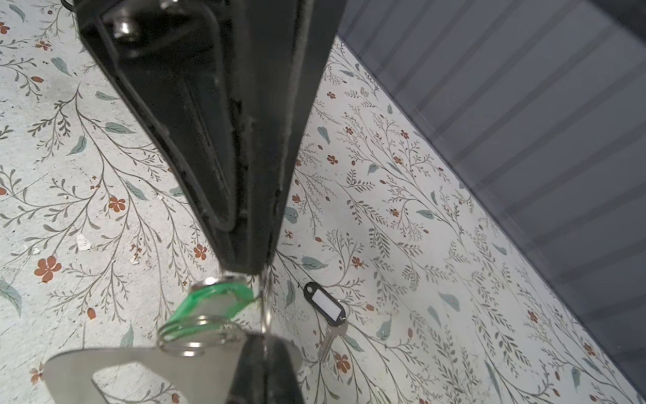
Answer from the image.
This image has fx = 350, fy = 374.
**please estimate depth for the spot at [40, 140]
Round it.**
29 cm

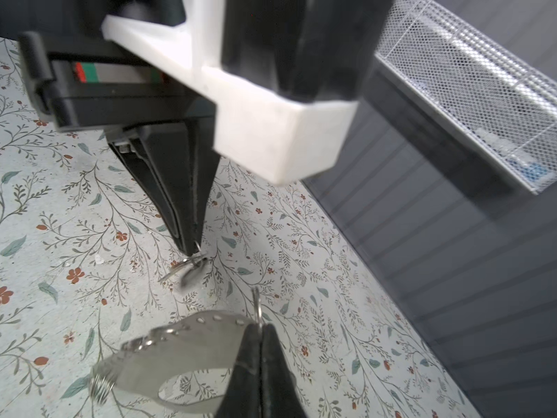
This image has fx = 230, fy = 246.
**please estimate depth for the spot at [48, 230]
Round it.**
29 cm

